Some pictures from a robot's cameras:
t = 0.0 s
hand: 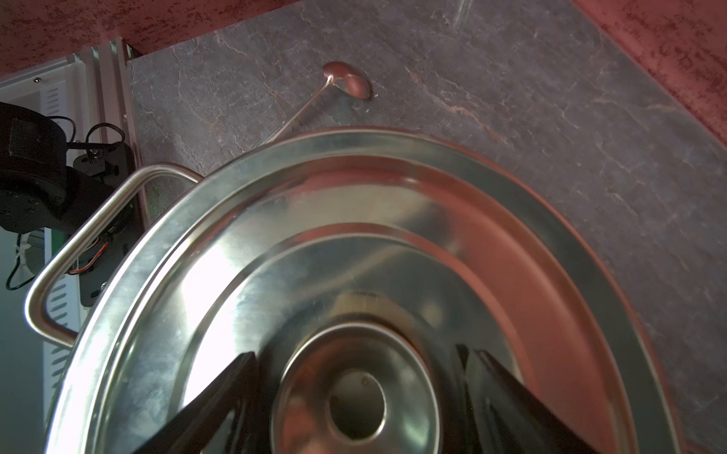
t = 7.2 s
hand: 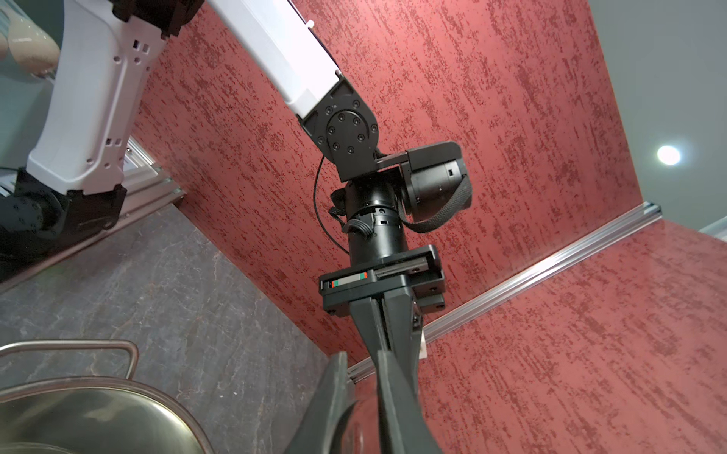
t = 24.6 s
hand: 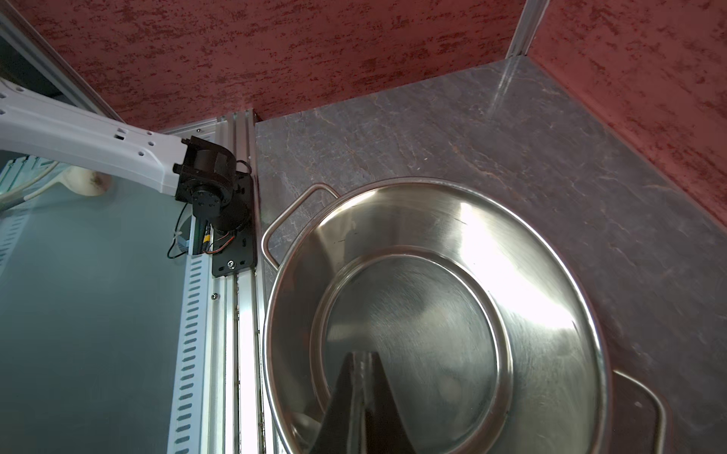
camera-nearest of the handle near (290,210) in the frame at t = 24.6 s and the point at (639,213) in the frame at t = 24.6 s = handle near (290,210) in the frame at t = 24.6 s
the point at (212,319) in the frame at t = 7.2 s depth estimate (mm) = 517
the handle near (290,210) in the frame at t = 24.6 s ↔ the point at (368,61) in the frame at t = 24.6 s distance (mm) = 517
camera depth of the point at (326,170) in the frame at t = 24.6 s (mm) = 517
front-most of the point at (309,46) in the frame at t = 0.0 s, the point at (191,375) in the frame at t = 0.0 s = point at (191,375) in the frame at t = 0.0 s
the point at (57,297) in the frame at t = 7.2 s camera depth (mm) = 343
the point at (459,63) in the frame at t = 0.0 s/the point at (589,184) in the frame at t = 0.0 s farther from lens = point at (459,63) in the frame at t = 0.0 s
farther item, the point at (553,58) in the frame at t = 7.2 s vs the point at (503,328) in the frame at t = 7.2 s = point at (503,328) in the frame at t = 7.2 s
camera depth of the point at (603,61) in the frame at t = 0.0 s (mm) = 377
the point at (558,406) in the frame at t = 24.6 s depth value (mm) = 220
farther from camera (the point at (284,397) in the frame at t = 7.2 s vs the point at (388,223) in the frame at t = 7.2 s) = point at (284,397) in the frame at t = 7.2 s
